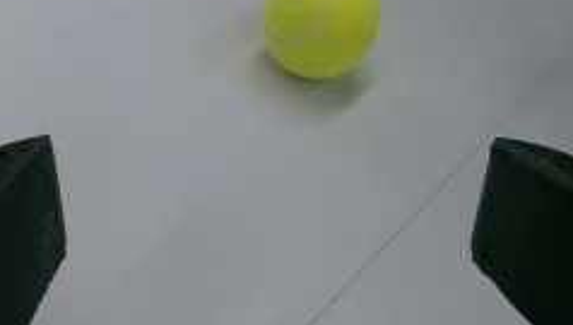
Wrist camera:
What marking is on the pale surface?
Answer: A thin, dark diagonal line
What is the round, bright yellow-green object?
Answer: A tennis ball
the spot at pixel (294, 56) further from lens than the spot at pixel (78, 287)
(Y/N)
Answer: Y
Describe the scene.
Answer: A yellow-green tennis ball sits on a plain, pale grey surface, partly cut off by the top edge of the photo. Two dark gripper fingers show at the left and right edges, and a thin line runs diagonally across the surface on the right.
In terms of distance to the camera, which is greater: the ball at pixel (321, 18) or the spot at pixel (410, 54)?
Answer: The spot at pixel (410, 54)
